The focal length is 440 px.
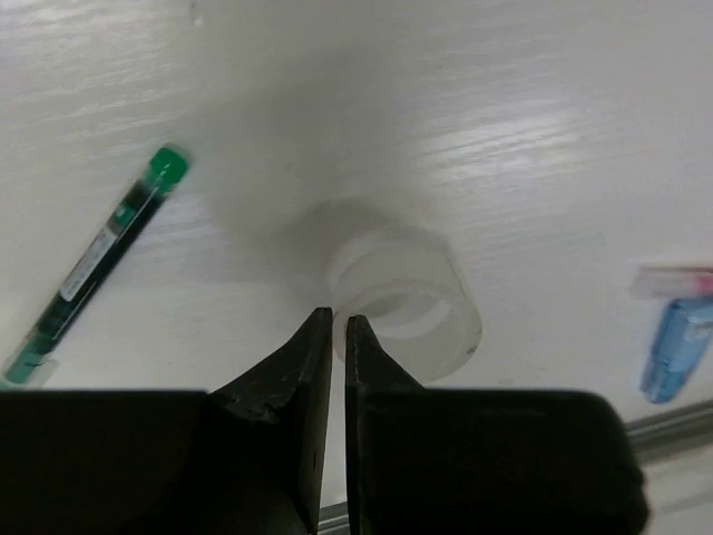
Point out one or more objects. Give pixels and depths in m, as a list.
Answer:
- translucent white tape-like roll (403, 292): 0.173 m

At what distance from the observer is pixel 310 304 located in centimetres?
17.0

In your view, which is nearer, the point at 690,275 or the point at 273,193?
the point at 273,193

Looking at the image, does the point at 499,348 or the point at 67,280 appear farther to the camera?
the point at 499,348

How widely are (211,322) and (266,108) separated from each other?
8.3 centimetres

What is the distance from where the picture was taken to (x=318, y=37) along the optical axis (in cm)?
11.6

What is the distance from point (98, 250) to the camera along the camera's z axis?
13.1cm

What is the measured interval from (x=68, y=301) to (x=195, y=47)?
89mm

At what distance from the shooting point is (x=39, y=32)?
103 millimetres

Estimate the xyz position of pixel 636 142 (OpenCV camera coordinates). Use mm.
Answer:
(102, -47, 157)

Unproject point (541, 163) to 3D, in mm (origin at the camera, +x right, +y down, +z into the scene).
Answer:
(66, -38, 154)

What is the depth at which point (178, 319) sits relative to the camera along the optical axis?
16.1 centimetres

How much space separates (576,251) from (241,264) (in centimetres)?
13.7

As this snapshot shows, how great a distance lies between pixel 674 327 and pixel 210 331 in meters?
0.224

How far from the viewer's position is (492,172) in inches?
5.97

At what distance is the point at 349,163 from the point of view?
0.139m

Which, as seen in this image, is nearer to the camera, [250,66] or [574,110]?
[250,66]

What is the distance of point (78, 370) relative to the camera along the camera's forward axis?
0.543ft
